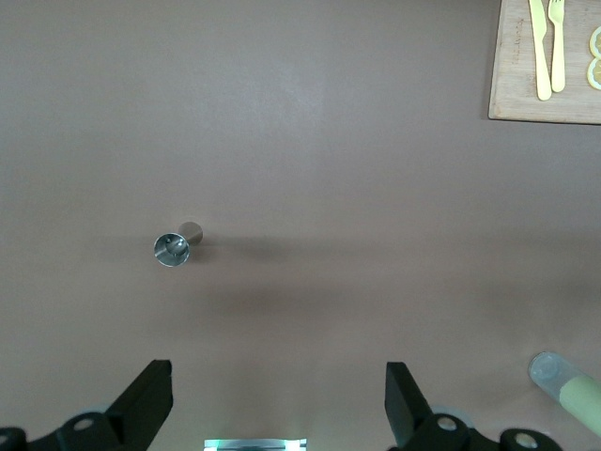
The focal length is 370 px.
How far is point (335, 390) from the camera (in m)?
0.694
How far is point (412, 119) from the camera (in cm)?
60.1
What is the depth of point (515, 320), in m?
0.692
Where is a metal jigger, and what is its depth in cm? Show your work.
Pixel: (172, 246)
Opposite edges: (173, 233), (187, 259)
Apparent size = √((187 - 173)² + (259 - 233)²) = 30 px
Real size ≈ 4.3 cm
Distance = focal length × real size / apparent size = 370 × 4.3 / 30 = 53.0 cm
